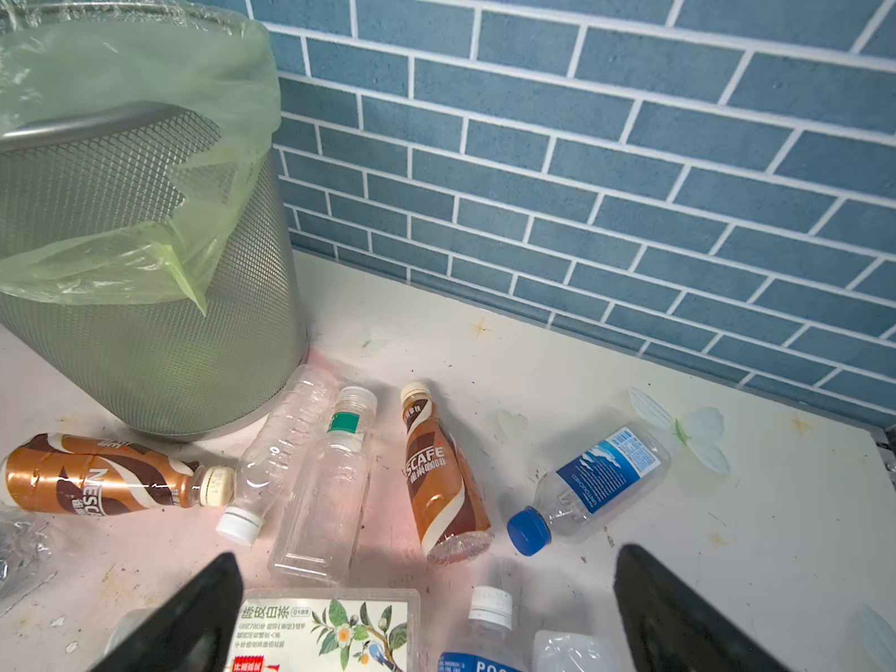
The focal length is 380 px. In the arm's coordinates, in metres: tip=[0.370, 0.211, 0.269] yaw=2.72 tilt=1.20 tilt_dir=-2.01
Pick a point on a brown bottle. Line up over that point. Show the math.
Brown bottle: at (446, 500)
Where the gripper would land: (406, 660)
Error right in the picture ≈ 0.031 m
Error up in the picture ≈ 0.095 m
Picture right, in the arm's axes = (cos(yaw), sin(yaw)) = (cos(2.72), sin(2.72)) = (-0.912, 0.409)
Picture up, in the arm's axes = (-sin(yaw), cos(yaw)) = (-0.409, -0.912)
Move = error right × picture right + error up × picture up = 0.031 × (-0.912, 0.409) + 0.095 × (-0.409, -0.912) = (-0.067, -0.074) m
Target = tip + move = (0.370, 0.211) + (-0.067, -0.074) = (0.303, 0.137) m
Distance to move = √((-0.067)² + (-0.074)²) = 0.100 m
Lined up before moving (within 0.02 m)? 0.100 ≥ 0.02, so no
